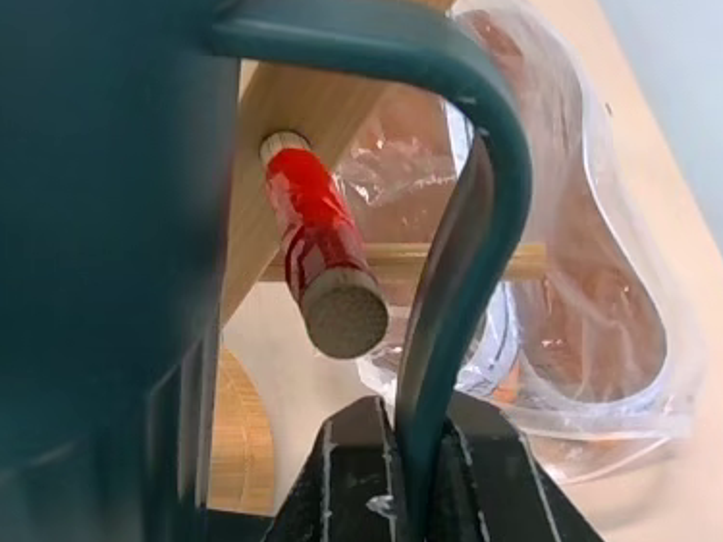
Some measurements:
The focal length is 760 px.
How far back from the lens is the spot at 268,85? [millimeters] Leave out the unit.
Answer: 109
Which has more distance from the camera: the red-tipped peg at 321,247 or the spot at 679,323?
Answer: spot at 679,323
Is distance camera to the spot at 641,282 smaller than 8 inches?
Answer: no
